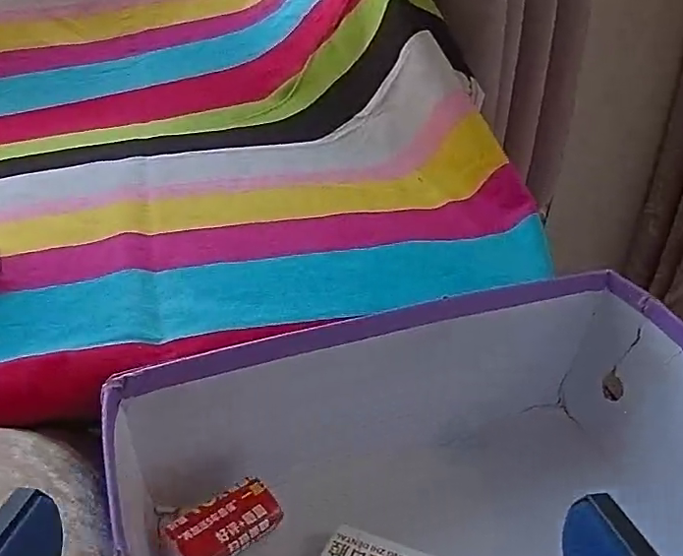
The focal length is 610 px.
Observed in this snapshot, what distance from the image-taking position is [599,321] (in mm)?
357

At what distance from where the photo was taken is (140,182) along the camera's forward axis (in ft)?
1.37

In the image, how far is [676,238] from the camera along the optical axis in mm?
858

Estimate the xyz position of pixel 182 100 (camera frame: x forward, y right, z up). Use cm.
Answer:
(54.8, -15.0, 17.1)

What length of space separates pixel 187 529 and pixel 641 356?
276 mm

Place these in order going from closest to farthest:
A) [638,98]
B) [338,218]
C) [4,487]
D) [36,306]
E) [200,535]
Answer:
[4,487] → [200,535] → [36,306] → [338,218] → [638,98]

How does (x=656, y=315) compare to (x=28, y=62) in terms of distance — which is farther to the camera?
(x=28, y=62)

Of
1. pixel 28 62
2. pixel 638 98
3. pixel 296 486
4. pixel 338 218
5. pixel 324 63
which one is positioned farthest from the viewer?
pixel 638 98

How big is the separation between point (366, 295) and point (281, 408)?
0.07 meters

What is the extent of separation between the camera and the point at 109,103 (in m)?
0.54

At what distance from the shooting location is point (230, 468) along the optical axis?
0.31 metres

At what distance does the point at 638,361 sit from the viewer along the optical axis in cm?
33.8

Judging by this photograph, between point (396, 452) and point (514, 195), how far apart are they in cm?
18.4

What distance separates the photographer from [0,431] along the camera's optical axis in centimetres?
22.2

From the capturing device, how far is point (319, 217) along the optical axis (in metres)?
0.39

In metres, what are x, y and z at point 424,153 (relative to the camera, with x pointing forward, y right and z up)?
(0.436, 0.061, 0.092)

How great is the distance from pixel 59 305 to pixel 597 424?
13.42 inches

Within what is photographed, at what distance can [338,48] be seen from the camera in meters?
0.50

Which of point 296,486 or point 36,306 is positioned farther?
point 296,486

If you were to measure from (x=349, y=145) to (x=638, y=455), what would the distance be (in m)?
0.31

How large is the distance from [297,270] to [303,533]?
14.6 cm

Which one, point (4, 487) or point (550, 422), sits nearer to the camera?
point (4, 487)

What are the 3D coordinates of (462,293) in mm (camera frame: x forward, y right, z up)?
(333, 67, -8)
